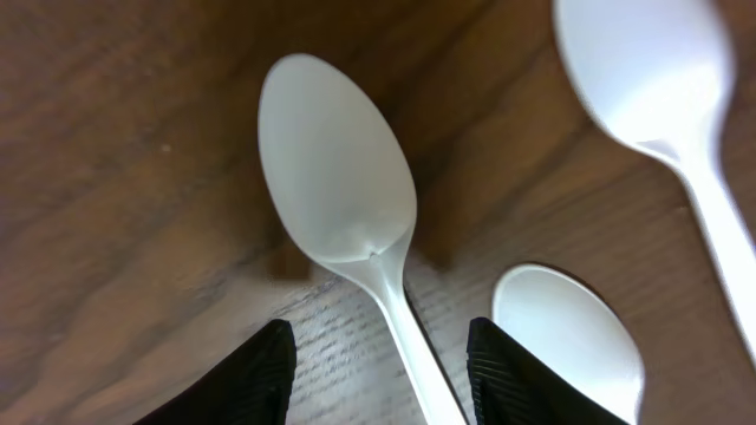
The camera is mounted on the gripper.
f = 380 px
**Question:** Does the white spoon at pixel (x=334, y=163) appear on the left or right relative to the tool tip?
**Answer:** left

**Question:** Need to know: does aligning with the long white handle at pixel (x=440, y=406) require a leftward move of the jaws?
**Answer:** nope

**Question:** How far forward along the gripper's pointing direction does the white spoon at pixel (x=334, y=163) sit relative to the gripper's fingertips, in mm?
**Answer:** approx. 28 mm

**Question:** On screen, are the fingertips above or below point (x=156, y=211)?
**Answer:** below

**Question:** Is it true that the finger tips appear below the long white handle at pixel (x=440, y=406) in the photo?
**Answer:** nope

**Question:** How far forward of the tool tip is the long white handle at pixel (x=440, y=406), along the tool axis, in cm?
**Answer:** approx. 1.4 cm

